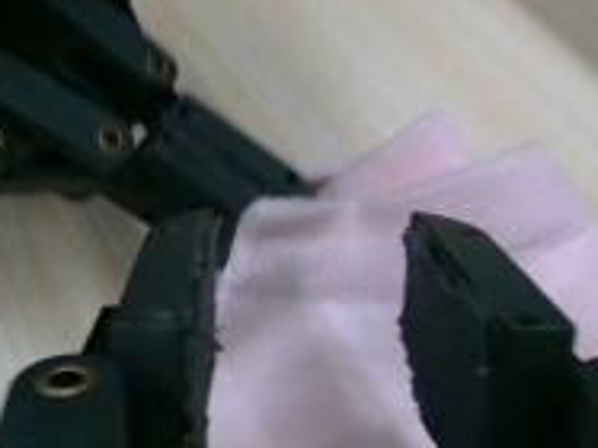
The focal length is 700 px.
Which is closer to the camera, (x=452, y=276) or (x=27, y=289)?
(x=452, y=276)

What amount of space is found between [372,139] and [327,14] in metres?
0.047

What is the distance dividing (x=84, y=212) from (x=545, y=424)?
13.6 centimetres

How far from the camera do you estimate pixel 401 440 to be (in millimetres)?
135

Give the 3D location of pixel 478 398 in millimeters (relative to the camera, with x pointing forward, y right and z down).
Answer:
(71, 18, 18)

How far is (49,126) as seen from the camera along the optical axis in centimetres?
12.0

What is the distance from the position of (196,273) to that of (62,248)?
0.104 meters

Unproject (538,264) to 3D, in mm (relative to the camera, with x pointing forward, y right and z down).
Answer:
(150, 50, 8)

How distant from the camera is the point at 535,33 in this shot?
198mm

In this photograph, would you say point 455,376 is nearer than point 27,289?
Yes

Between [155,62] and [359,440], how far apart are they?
8.5 cm

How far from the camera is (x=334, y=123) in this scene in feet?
0.616

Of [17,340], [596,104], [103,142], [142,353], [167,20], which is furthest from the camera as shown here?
[167,20]

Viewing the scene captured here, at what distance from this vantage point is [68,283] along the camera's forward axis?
0.168 metres

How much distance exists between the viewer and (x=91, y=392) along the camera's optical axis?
0.063 m

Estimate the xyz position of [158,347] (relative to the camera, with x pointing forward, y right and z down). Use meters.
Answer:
(0.069, -0.014, 0.012)

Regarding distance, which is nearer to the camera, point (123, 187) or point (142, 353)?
point (142, 353)

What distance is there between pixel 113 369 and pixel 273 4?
0.538 feet

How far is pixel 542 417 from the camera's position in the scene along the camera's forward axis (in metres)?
0.070

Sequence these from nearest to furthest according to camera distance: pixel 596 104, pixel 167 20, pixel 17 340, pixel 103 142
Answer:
pixel 103 142, pixel 17 340, pixel 596 104, pixel 167 20

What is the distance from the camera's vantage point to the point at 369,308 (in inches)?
5.78

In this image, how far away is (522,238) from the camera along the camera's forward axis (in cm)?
14.3

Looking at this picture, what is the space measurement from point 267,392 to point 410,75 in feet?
0.321
